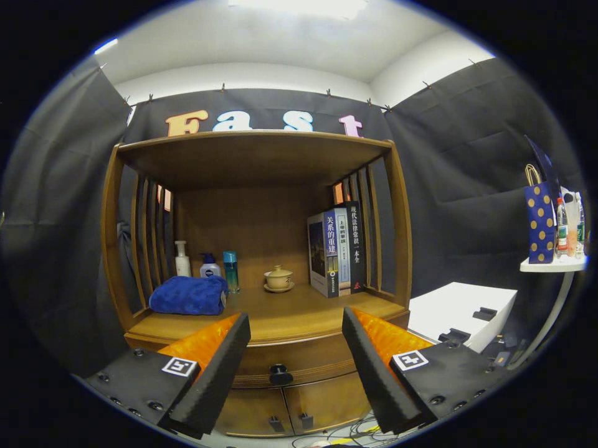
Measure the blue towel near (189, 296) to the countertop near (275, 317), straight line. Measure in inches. I get 7.6 inches.
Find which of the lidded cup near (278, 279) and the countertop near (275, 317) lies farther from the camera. the lidded cup
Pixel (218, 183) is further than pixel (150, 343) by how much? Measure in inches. Pixel (218, 183) sits 13.4 inches further back.
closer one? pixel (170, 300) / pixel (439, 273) It's pixel (170, 300).
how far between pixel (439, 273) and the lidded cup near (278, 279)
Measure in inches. I get 43.7 inches.
